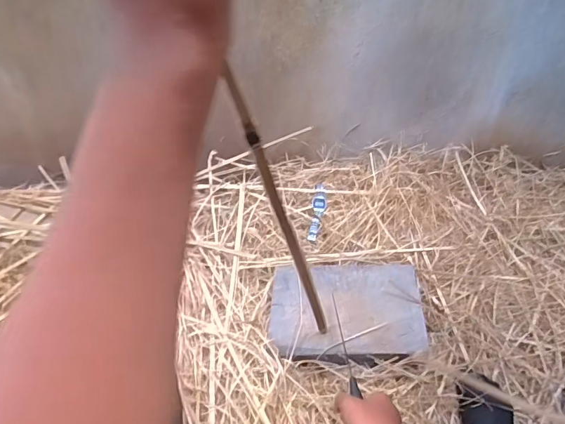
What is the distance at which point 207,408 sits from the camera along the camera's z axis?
0.730m

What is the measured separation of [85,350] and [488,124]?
1.031 m

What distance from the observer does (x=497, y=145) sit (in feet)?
3.368

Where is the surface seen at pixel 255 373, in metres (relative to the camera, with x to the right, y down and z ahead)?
(-0.045, 0.279, 0.733)

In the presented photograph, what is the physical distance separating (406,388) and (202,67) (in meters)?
0.657

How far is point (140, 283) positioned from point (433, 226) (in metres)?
0.856

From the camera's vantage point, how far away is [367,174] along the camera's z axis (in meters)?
1.004

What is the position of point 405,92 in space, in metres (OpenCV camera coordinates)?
(0.281, -0.274, 0.940)

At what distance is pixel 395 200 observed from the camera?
0.926m

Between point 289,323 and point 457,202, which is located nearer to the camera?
point 289,323

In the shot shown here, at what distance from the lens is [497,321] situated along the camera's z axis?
0.820 m

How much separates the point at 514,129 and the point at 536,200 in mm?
186

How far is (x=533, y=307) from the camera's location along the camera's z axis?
2.601 feet

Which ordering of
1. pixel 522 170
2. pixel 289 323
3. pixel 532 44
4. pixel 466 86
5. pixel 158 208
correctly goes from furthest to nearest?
pixel 522 170, pixel 466 86, pixel 532 44, pixel 289 323, pixel 158 208

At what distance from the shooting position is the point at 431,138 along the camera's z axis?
1.002m

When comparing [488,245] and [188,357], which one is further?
[488,245]

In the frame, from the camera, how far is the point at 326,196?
957mm

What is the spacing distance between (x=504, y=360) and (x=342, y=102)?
64.4cm

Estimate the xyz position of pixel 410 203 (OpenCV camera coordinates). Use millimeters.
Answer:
(295, -19, 943)

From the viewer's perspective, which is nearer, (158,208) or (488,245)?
(158,208)

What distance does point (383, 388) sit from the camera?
2.278 feet

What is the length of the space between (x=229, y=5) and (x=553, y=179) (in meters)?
0.899

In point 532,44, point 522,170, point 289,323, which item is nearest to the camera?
point 289,323
